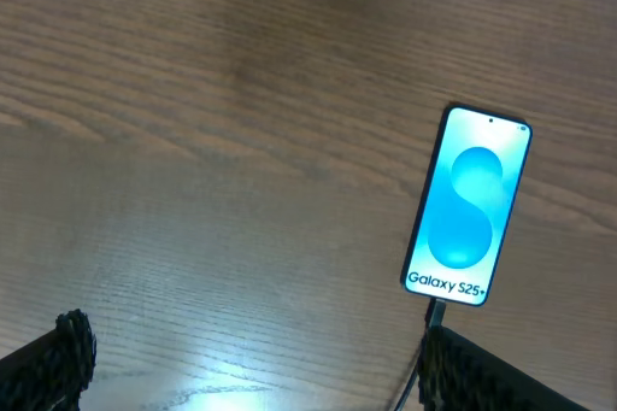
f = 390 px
* **gripper advance to level with the phone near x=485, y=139 (cm):** 23.9
* **the phone left or right of hand:** right
